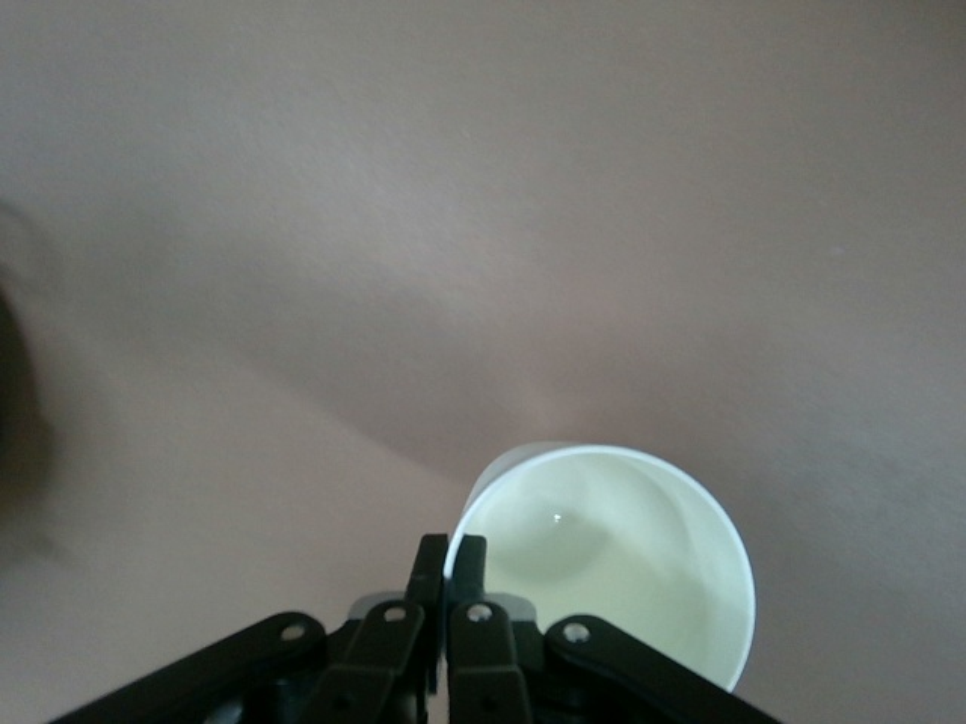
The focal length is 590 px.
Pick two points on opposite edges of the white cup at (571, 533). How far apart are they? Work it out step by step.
Physical span ≈ 7.6 cm
Edge pixels: (468, 500), (753, 593)
Apparent span = sqrt((753 - 468)^2 + (593 - 500)^2) = 300 px
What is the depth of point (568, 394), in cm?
28.2
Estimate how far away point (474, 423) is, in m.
0.29
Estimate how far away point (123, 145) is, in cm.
29.3
